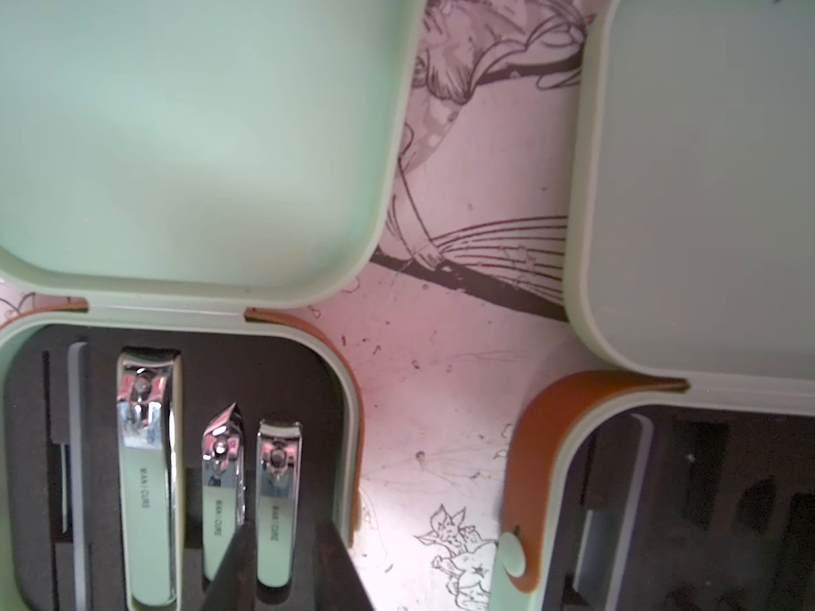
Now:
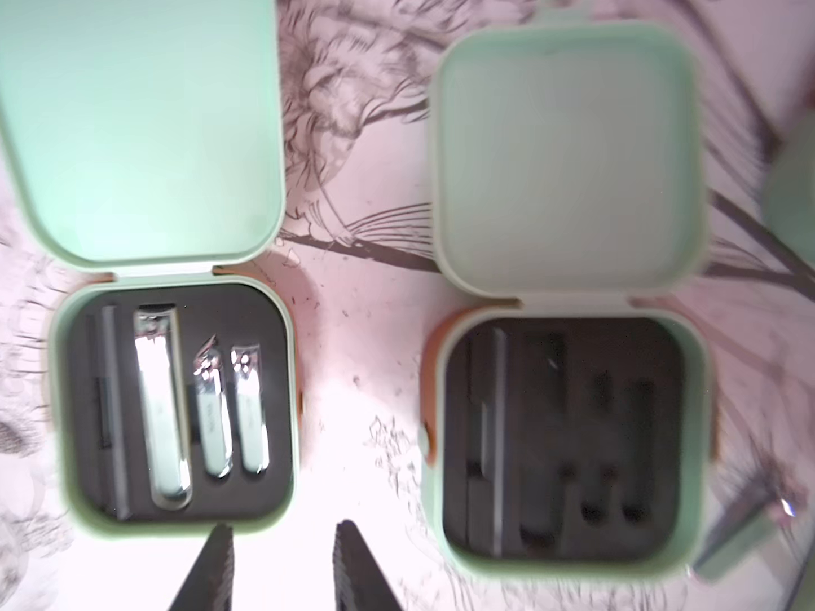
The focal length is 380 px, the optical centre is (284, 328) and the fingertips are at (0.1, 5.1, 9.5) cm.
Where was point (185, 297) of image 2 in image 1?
[196, 344]
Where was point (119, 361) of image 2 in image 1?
[86, 422]
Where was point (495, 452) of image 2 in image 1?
[610, 574]
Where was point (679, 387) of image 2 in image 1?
out of view
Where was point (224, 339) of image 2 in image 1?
[248, 409]
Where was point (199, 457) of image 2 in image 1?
[198, 565]
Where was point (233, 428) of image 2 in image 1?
[250, 533]
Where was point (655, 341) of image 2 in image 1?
out of view
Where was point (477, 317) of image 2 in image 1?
[622, 400]
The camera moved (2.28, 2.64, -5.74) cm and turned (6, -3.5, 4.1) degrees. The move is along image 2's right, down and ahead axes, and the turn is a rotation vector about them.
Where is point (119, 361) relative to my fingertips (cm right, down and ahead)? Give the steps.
Same point in image 1: (86, 422)
Lens distortion: small
With the camera's turn undone = (86, 422) rotated by (-6, 3.5, -4.1) degrees = (117, 475)
Shift in y = 475 - 361 = 114 px
Pixels from centre = 475 - 328 = 147 px
Depth = (focal length * move down - pixels from centre * move ahead) / shift = (380 * 2.64 - 147 * (-5.74)) / 114 = (1003.2 - (-843.78)) / 114 = 1846.98 / 114 = 16.2 cm
Right of the camera = (x - centre x) * depth / focal length = (119 - 284) * 16.2 / 380 = -7.0 cm
Down from the camera = (y - centre y) * depth / focal length = (361 - 328) * 16.2 / 380 = 1.4 cm
Offset = (right, down, depth) - fingertips = (-7.0, 1.4, 16.2) - (0.1, 5.1, 9.5) = (-7.1, -3.7, 6.7) cm
Between the fingers? no
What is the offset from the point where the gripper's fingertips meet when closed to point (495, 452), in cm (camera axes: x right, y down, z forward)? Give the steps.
Same point in image 1: (610, 574)
Lens distortion: small
With the camera's turn undone = (610, 574) rotated by (-6, 3.5, -4.1) degrees = (702, 624)
Shift in x = 702 - 495 = 207 px
Pixels from centre = 702 - 284 = 418 px
Depth = (focal length * move right - pixels from centre * move ahead) / shift = (380 * 2.28 - 418 * (-5.74)) / 207 = (866.4 - (-2399.32)) / 207 = 3265.72 / 207 = 15.8 cm
Right of the camera ~ 8.8 cm
Down from the camera ~ 4.8 cm
Offset = (right, down, depth) - fingertips = (8.8, 4.8, 15.8) - (0.1, 5.1, 9.5) = (8.7, -0.3, 6.3) cm
Between the fingers? no
